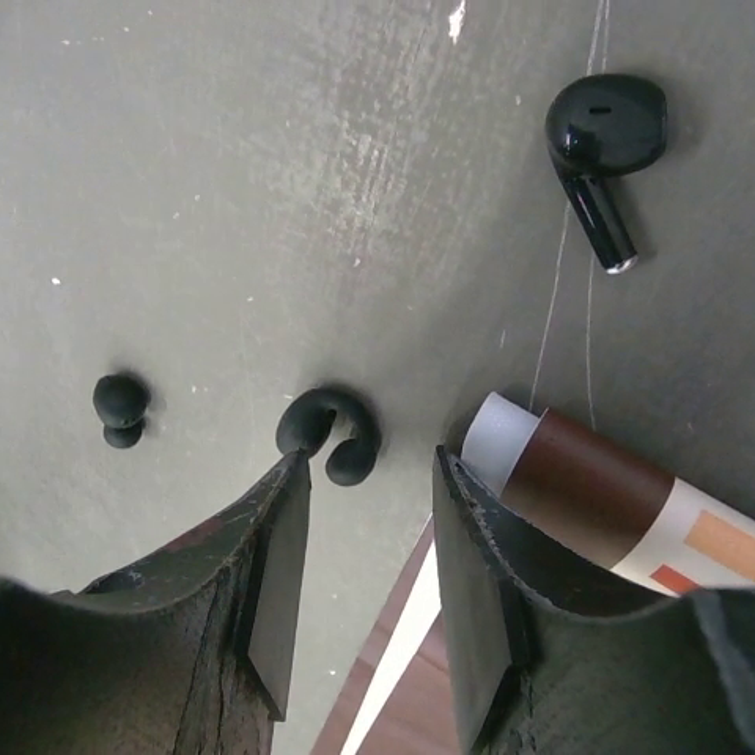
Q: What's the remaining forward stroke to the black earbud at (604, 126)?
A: 0.8 cm
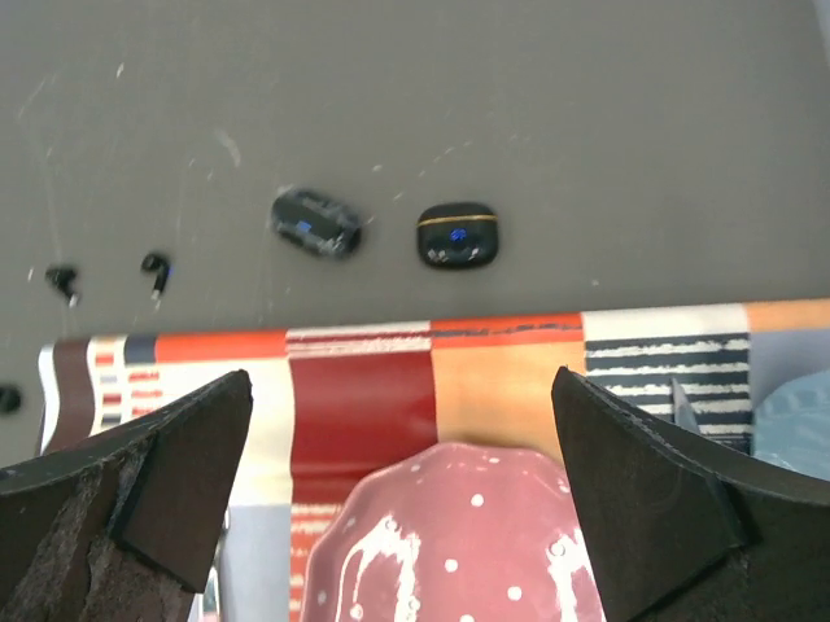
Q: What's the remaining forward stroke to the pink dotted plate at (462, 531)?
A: 1.0 cm
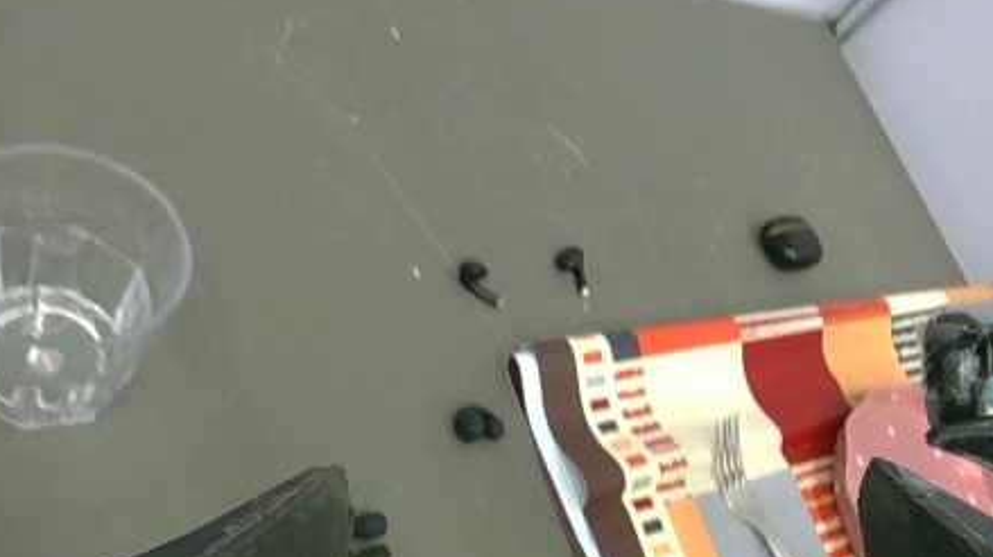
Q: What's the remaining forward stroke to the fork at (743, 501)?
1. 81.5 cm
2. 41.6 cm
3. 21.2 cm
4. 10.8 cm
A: 3. 21.2 cm
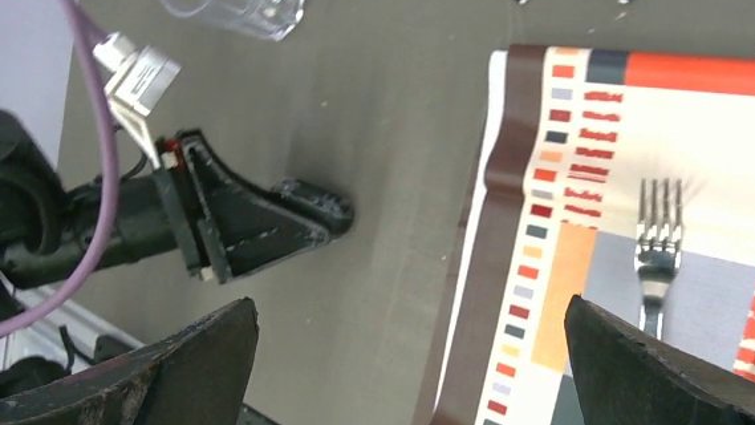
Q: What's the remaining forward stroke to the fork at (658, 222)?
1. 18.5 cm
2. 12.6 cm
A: 2. 12.6 cm
